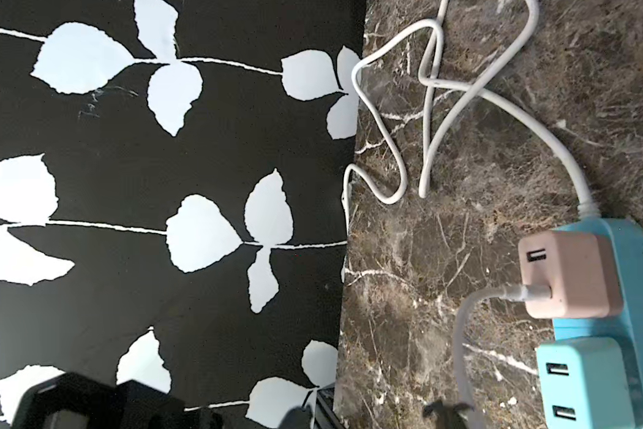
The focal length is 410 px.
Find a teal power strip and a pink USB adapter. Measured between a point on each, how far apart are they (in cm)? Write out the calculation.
Teal power strip: pixel (632, 376), depth ≈ 20.9 cm
Pink USB adapter: pixel (570, 274), depth ≈ 20.3 cm
Gap in the image plane ≈ 6.1 cm
Depth gap = 20.9 − 20.3 = 0.6 cm
Total distance = √(gap in the image plane² + depth gap²) = √(6.1² + 0.6²) = 6.1 cm
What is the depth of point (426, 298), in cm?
42.2
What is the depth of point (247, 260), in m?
0.59
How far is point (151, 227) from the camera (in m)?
0.53
